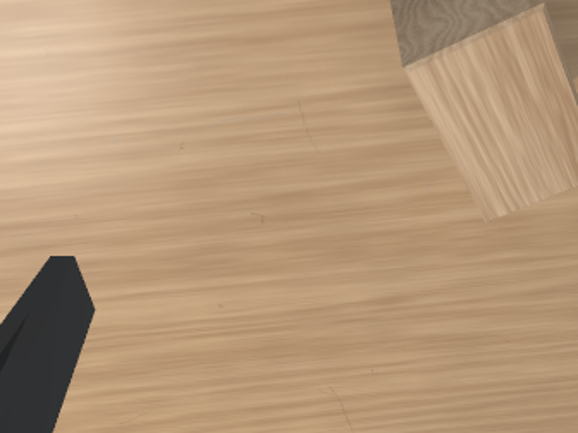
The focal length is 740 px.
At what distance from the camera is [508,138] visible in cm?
23.0

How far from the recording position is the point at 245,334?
15.15 inches

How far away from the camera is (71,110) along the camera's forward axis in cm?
29.8

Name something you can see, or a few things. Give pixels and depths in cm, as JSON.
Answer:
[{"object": "block", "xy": [494, 78], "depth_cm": 21.6}]

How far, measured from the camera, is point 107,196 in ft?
1.071

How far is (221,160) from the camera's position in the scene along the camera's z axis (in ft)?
1.024

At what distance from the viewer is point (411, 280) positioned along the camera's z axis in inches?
14.07
